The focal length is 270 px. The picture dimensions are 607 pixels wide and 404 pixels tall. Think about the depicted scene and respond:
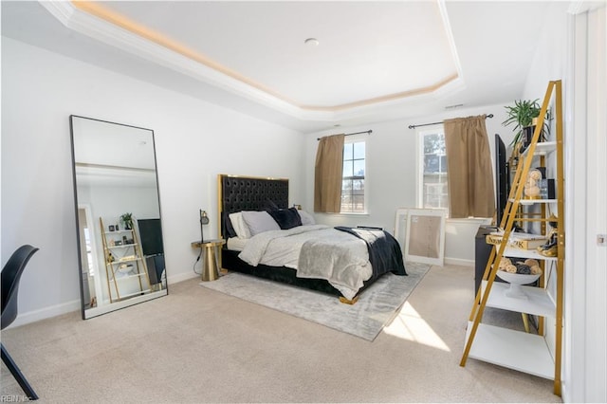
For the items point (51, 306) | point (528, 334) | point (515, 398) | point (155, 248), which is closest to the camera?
point (515, 398)

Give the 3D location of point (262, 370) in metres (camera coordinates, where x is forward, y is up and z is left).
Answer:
(1.80, -1.10, 0.27)

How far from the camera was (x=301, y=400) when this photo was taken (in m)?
1.53

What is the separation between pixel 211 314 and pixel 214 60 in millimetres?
2760

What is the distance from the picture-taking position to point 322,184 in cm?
567

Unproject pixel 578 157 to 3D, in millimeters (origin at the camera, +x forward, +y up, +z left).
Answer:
(1391, 224, -1392)

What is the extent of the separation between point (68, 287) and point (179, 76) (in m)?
2.50

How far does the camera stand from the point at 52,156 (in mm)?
2621

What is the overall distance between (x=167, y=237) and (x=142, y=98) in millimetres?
1735

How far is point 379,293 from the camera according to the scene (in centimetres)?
312

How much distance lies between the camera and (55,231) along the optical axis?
2.63 m

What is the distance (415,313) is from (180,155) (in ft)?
11.1

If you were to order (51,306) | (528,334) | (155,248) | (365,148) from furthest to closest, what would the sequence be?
(365,148) > (155,248) > (51,306) > (528,334)

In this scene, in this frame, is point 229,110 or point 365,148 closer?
point 229,110

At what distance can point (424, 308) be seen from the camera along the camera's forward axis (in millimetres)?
2746

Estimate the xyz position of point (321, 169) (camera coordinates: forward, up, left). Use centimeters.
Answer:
(571, 68, -37)

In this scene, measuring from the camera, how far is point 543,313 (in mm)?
1646

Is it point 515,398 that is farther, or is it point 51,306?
point 51,306

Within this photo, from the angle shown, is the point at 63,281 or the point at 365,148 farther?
the point at 365,148

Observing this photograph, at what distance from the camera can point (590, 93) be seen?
4.49ft

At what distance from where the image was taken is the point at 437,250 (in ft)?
14.6

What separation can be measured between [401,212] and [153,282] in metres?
3.97

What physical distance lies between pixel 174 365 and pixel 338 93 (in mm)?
3867
